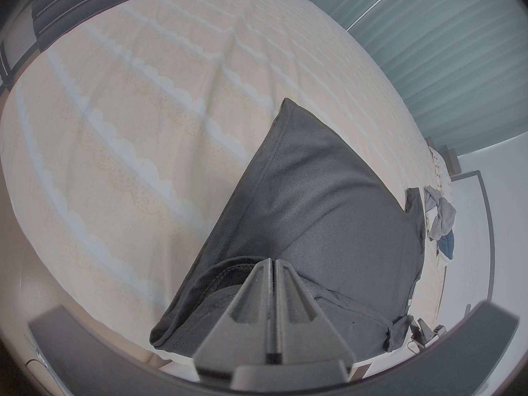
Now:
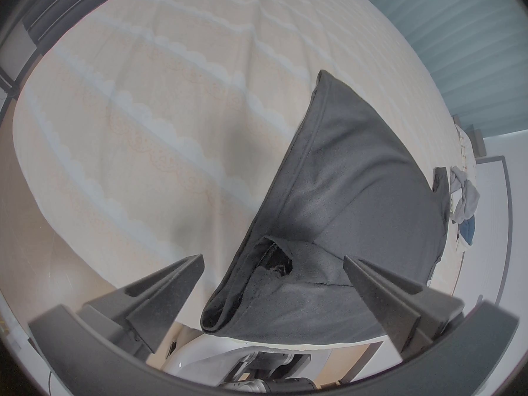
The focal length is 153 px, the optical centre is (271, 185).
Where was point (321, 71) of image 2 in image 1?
[284, 99]
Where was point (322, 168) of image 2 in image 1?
[277, 193]
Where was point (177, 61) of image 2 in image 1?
[147, 85]
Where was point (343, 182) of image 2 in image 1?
[301, 207]
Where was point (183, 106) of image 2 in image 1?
[146, 128]
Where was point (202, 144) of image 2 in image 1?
[159, 166]
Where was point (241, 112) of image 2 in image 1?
[199, 137]
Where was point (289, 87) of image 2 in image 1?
[250, 114]
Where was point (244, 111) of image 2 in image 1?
[202, 136]
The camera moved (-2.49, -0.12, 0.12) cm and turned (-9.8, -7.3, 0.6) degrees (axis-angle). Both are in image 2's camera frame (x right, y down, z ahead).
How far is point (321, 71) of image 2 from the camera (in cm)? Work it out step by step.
Same point in image 1: (284, 99)
Lens distortion: too large to triangulate
Depth ≈ 16.8 cm
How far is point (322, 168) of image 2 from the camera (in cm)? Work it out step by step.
Same point in image 1: (277, 193)
Lens distortion: small
Without the rotation = (277, 193) rotated by (9.8, 7.3, -0.6) degrees = (297, 166)
Shift in x = 297 − 322 = -25 px
Pixels from centre = 297 − 271 = 26 px
Depth = (focal length × move right − pixels from centre × move ahead) / shift = (153 × (-2.49) − 26 × 0.12) / (-25) = (-380.97 − 3.12) / (-25) = -384.09 / (-25) = 15.4 cm
